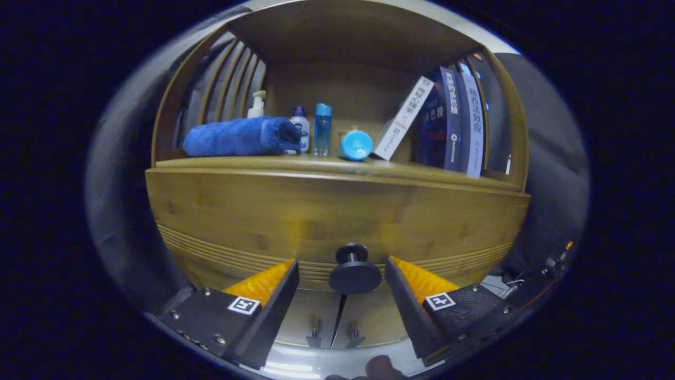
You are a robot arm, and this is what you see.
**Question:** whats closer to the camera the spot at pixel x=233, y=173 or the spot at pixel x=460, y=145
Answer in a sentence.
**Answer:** The nearer one is the spot at pixel x=233, y=173.

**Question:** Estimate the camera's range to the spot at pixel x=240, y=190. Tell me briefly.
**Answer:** Estimated at 128mm.

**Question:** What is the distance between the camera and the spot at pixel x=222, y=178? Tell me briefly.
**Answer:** Approximately 124mm.

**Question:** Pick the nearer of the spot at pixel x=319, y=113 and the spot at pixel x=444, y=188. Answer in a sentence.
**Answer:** The spot at pixel x=444, y=188 sits closer.

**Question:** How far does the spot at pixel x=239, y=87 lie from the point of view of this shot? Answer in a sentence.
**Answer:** The depth is 268mm.

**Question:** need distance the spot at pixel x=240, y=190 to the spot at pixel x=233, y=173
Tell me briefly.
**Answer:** Estimated: 18mm.

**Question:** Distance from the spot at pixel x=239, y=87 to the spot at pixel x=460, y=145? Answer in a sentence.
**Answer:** They're about 493mm apart.

